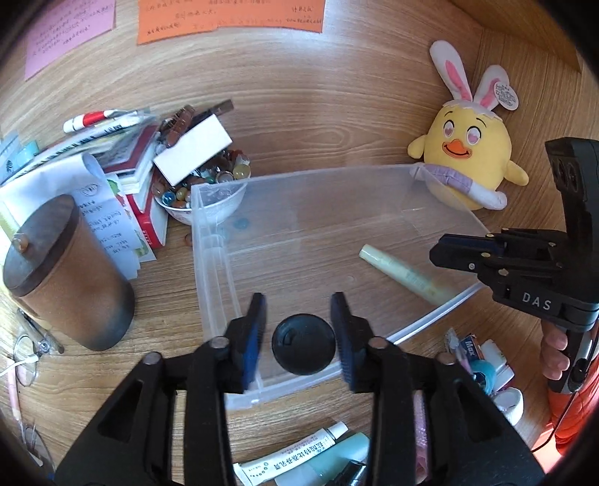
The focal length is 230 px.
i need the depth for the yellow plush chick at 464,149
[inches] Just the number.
9.5

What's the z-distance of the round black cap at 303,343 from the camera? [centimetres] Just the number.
8.6

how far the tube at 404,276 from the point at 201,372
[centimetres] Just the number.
19.8

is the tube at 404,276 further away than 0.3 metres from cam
no

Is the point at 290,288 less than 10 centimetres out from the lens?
no

